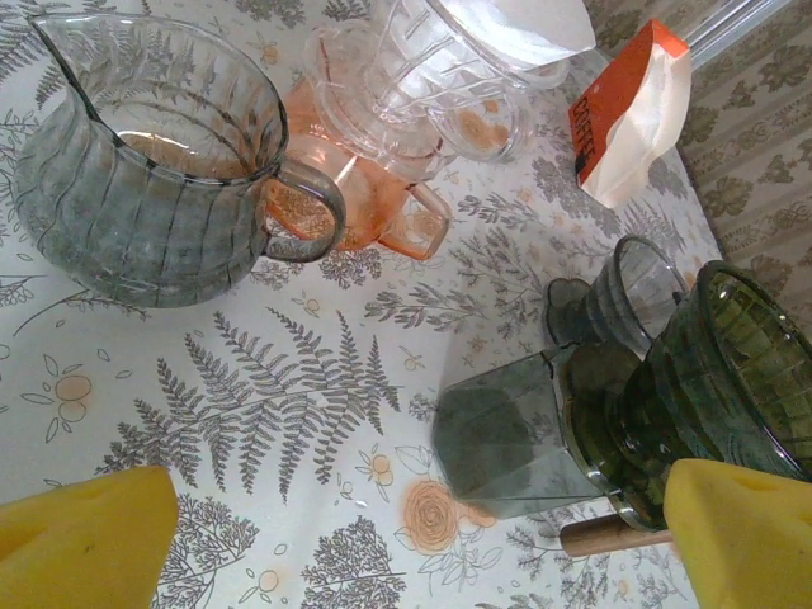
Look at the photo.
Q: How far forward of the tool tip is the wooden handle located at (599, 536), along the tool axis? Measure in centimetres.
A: Approx. 13.9 cm.
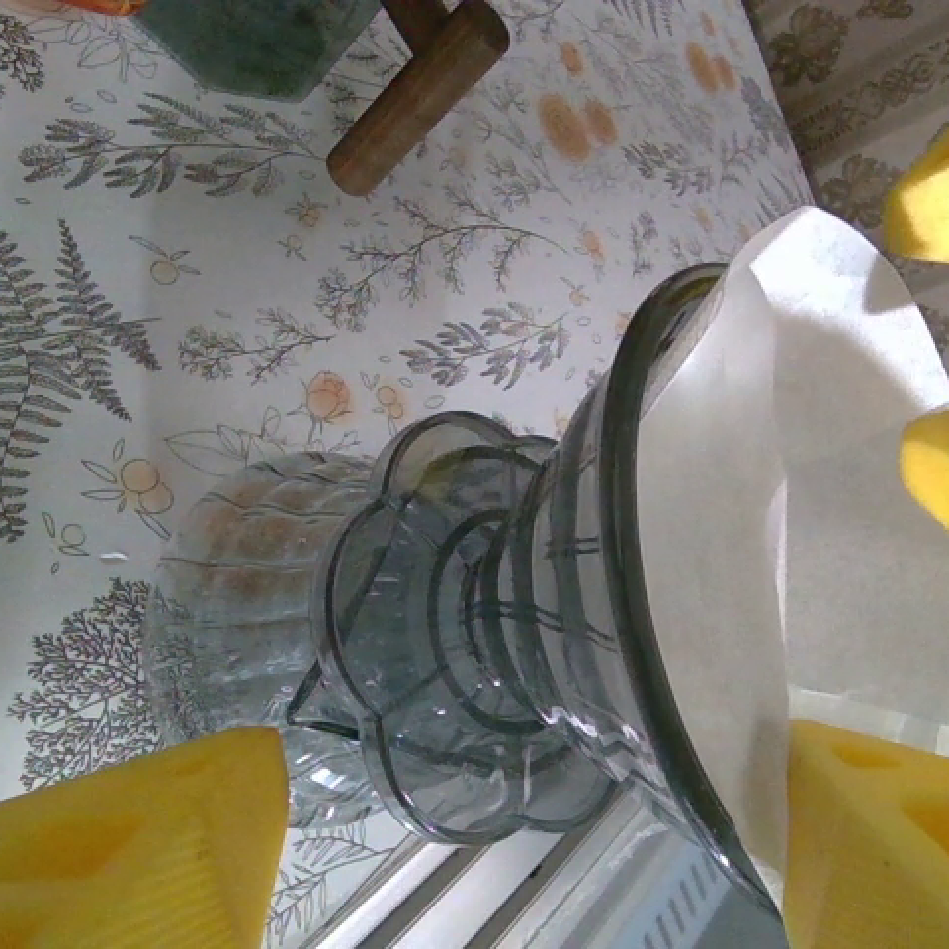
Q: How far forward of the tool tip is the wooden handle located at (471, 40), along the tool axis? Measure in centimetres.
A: Approx. 19.2 cm.
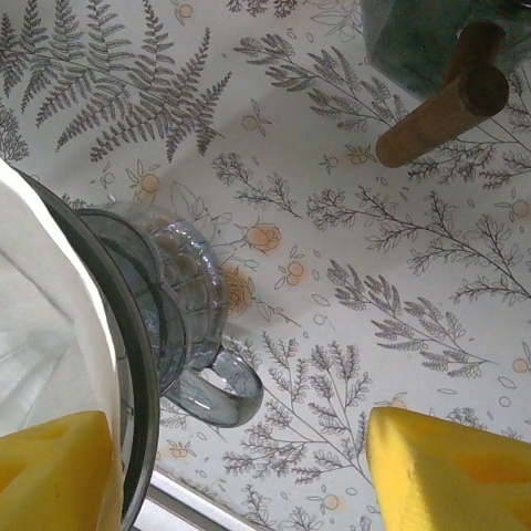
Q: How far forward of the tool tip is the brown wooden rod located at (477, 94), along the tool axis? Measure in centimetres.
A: Approx. 9.1 cm.
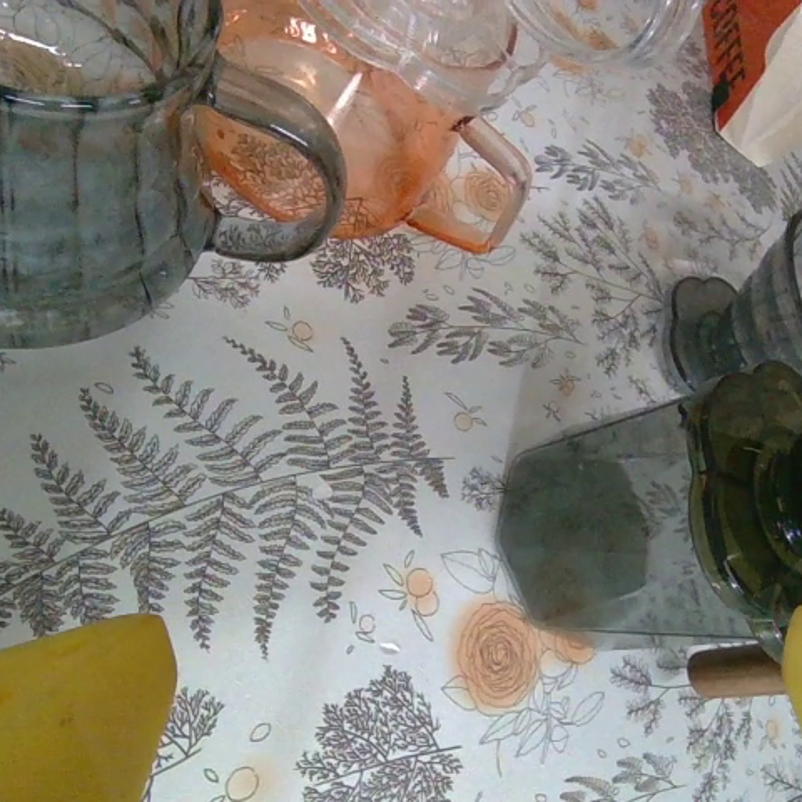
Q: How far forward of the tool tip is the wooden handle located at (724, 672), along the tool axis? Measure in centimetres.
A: Approx. 12.6 cm.
